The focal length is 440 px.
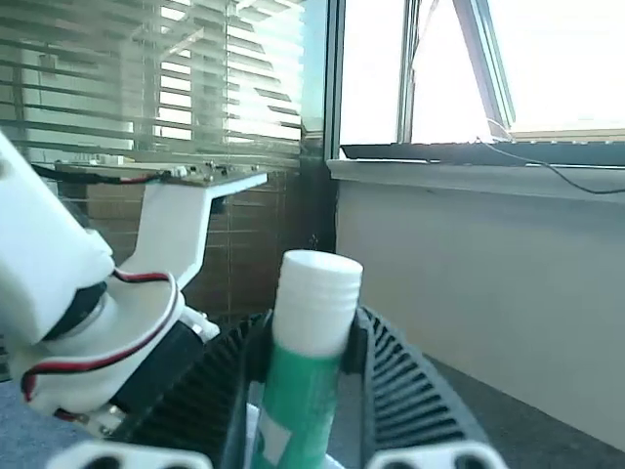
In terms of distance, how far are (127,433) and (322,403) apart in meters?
0.051

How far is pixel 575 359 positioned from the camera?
460mm

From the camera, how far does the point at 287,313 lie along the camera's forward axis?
113mm

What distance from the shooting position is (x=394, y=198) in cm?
65.5

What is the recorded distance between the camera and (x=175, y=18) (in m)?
0.629

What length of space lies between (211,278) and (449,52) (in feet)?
2.141

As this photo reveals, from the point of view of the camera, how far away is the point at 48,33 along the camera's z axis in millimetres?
552

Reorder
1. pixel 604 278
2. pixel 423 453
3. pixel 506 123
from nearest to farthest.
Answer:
pixel 423 453 < pixel 604 278 < pixel 506 123

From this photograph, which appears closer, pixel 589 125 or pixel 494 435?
pixel 494 435

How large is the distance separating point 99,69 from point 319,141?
349 millimetres

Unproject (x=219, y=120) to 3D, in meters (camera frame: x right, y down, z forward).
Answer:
(-0.162, -0.177, 0.682)

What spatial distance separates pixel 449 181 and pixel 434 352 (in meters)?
0.246

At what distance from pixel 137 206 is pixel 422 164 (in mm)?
400

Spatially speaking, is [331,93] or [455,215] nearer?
[455,215]

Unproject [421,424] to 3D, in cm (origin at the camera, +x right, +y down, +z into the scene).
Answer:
(1.8, 3.6, 8.4)

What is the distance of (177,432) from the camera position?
81 mm

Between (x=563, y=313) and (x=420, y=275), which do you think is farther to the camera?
(x=420, y=275)

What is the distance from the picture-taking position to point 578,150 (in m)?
0.416

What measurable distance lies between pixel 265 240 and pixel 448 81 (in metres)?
0.513

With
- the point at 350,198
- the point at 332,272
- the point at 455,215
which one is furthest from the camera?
the point at 350,198

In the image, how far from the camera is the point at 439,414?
3.38 inches

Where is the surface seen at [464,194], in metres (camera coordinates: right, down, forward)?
(0.175, -0.050, 0.549)

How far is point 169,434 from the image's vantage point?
80 mm
